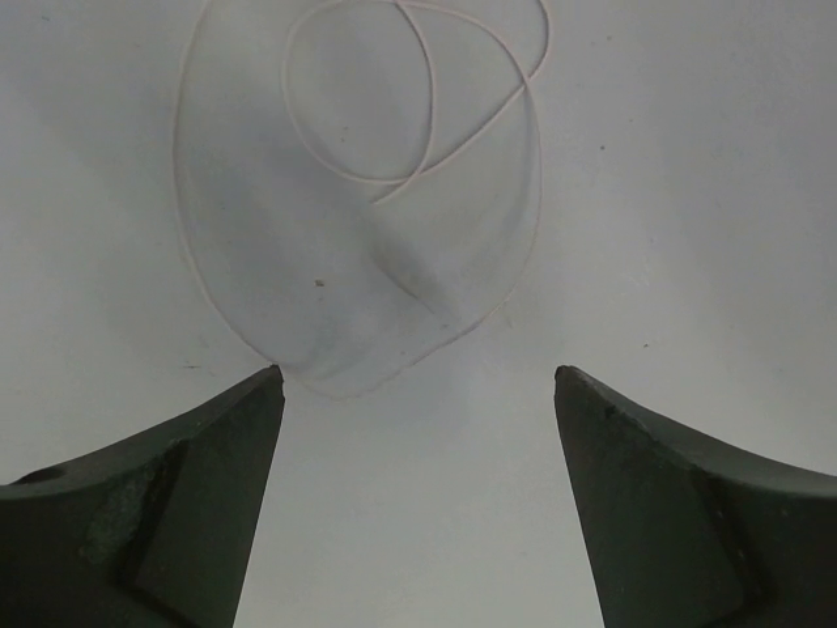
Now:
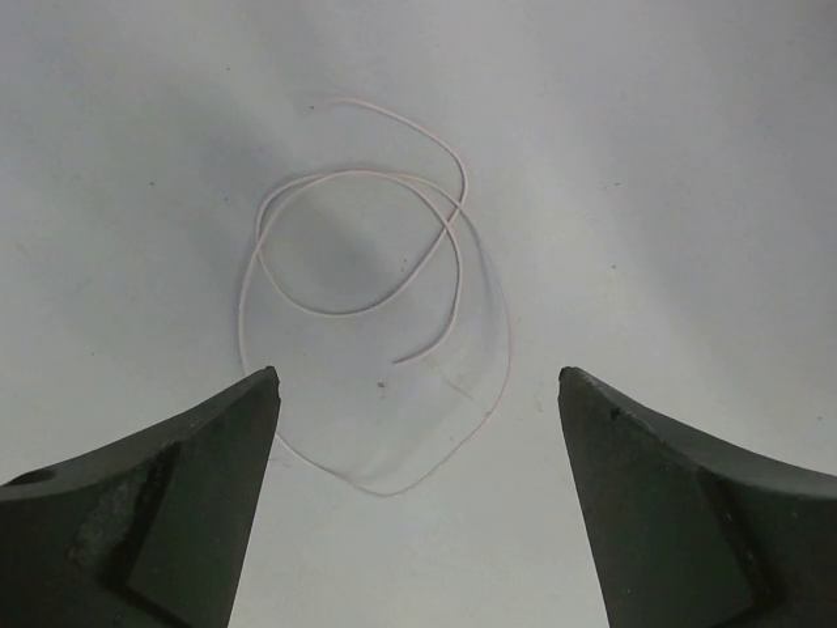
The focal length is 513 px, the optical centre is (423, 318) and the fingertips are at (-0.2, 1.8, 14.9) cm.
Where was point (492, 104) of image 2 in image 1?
out of view
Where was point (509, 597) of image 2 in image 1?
[471, 550]
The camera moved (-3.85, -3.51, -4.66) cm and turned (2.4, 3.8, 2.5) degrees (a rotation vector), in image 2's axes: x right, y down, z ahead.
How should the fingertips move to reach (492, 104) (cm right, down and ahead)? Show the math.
Match in image 1: out of view, so can't triangulate
Depth by eye ≈ 22.1 cm
Right of the camera = (x - centre x) * depth / focal length = (492 - 423) * 22.1 / 513 = 3.0 cm
Down from the camera = (y - centre y) * depth / focal length = (104 - 318) * 22.1 / 513 = -9.2 cm
From the fingertips = (right, down, depth) - fingertips = (3.0, -9.2, 22.1) - (-0.2, 1.8, 14.9) = (3.2, -11.0, 7.2) cm
Is that point where the fingertips would close? no
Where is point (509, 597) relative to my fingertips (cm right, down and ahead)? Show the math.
Match in image 1: (471, 550)
Lens distortion: small
With the camera's turn undone = (471, 550) rotated by (-2.4, -3.8, -2.5) degrees = (448, 574)
Shift in x = 448 - 509 = -61 px
Pixels from centre = 448 - 423 = 25 px
Depth = (focal length * move right - pixels from centre * move ahead) / shift = (513 * (-3.85) - 25 * (-4.66)) / (-61) = (-1975.05 - (-116.5)) / (-61) = -1858.55 / (-61) = 30.5 cm
Right of the camera ≈ 5.2 cm
Down from the camera ≈ 16.8 cm
From the fingertips = (right, down, depth) - fingertips = (5.2, 16.8, 30.5) - (-0.2, 1.8, 14.9) = (5.4, 15.0, 15.6) cm
Is that point where the fingertips would close? no
